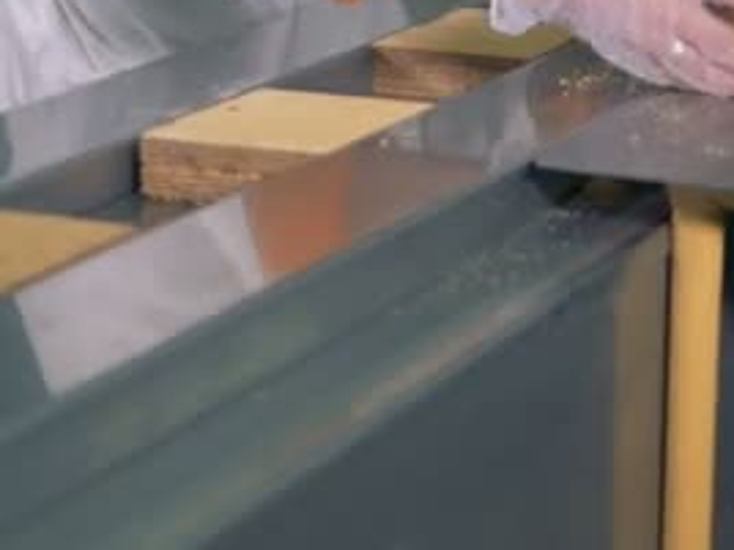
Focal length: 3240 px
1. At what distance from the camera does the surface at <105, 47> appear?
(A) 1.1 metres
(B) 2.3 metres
(B)
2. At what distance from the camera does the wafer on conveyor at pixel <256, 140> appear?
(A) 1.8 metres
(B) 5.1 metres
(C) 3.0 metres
(A)
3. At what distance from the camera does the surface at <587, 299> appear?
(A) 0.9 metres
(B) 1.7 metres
(B)
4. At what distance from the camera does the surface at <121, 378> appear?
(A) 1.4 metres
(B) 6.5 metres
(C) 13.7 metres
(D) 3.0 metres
(A)
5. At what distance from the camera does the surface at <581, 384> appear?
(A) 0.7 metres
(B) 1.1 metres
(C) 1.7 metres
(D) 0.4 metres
(C)
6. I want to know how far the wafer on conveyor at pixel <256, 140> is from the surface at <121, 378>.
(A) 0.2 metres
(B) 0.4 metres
(B)
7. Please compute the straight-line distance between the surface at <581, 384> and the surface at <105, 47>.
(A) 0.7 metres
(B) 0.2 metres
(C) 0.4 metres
(A)
